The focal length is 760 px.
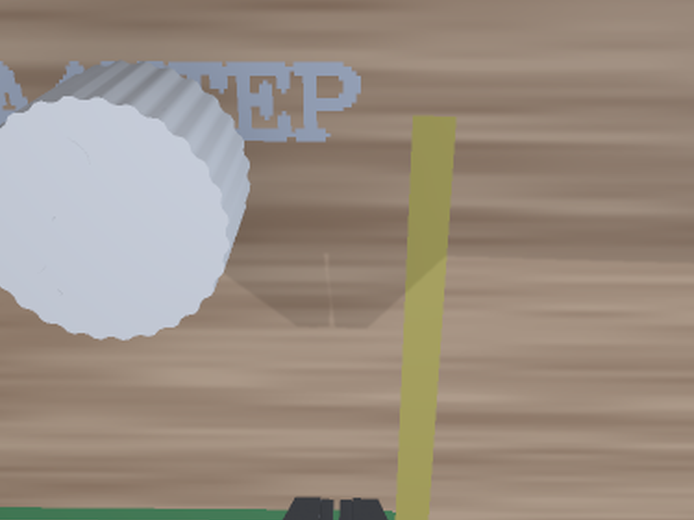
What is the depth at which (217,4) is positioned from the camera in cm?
12.9

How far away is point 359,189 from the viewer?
143mm

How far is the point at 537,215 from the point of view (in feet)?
0.47

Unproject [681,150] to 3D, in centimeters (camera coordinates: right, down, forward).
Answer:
(6.1, -2.0, 14.0)

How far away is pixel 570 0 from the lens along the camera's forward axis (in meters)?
0.13

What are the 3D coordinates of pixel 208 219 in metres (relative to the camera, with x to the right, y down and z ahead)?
(-0.021, -0.006, 0.116)

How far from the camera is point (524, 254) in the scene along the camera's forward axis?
0.15 meters

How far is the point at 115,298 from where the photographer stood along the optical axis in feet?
0.40

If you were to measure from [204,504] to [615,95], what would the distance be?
0.409ft

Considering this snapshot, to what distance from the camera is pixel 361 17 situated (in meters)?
0.13

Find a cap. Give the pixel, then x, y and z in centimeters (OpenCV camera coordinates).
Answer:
(111, 200), at (-3.5, -0.9, 11.5)

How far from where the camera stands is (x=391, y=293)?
0.15m

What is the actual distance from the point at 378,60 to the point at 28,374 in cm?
9.8
